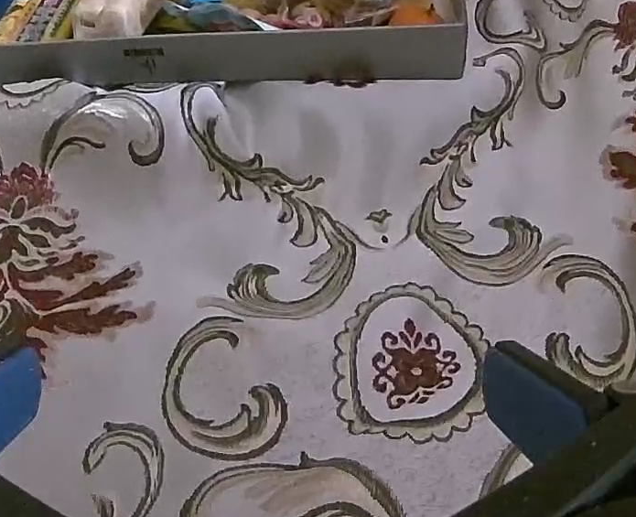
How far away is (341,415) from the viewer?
0.241 meters

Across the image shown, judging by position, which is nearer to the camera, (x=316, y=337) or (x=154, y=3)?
(x=316, y=337)

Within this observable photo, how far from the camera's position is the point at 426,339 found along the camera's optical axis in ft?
0.884

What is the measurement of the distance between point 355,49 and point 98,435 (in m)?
0.244

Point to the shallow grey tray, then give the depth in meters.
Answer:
(254, 64), 0.369 meters

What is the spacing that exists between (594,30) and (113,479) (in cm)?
35.1

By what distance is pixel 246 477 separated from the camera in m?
0.215

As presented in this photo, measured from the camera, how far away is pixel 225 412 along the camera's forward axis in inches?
9.44

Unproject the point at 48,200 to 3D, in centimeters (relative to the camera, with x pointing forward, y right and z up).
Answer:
(34.8, -14.5, 2.9)

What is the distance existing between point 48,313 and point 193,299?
6.6cm

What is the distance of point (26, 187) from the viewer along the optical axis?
349mm

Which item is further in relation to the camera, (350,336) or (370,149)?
(370,149)

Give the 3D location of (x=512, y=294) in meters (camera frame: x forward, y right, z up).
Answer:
(0.283, 0.082, -0.016)

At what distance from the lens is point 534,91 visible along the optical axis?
38.7 cm

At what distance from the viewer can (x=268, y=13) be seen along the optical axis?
1.269 feet

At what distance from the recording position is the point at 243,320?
28.2cm

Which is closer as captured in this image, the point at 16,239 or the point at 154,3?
the point at 16,239

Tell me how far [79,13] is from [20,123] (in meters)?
0.074
